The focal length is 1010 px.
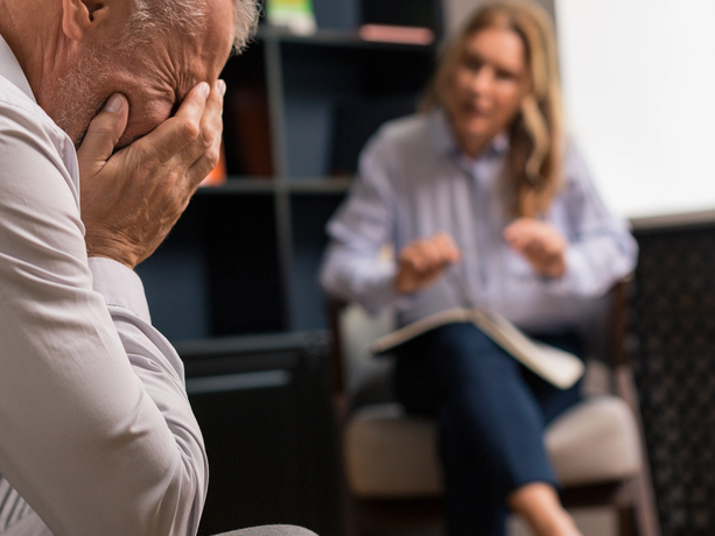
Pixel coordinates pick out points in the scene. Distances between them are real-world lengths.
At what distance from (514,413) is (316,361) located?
2.68 ft

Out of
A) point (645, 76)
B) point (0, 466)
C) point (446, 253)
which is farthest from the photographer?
point (645, 76)

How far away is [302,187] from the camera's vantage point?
2.78 m

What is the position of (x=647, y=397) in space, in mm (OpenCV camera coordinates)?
(751, 337, 2699)

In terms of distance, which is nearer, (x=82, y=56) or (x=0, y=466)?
(x=0, y=466)

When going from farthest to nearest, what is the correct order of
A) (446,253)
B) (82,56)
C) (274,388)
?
(274,388) > (446,253) > (82,56)

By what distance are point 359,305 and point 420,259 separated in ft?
0.79

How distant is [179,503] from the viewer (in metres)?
0.69

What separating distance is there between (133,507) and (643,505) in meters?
1.64

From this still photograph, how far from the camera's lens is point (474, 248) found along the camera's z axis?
7.73ft

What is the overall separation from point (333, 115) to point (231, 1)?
2248 mm

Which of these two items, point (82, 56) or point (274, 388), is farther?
point (274, 388)

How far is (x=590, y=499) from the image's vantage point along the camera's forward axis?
2043 mm

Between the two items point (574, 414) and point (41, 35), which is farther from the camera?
point (574, 414)

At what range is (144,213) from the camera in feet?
2.94

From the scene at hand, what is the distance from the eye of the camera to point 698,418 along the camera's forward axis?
2.63m

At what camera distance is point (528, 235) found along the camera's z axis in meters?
2.11

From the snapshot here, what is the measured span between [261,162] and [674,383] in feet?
4.04

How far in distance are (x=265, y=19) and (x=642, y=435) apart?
59.3 inches

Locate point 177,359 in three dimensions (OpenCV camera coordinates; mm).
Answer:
(-150, 77, 835)

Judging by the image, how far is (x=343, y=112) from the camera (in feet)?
10.2

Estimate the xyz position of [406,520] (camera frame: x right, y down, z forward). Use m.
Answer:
(0.10, 0.51, 2.08)

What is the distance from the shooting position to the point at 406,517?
208cm
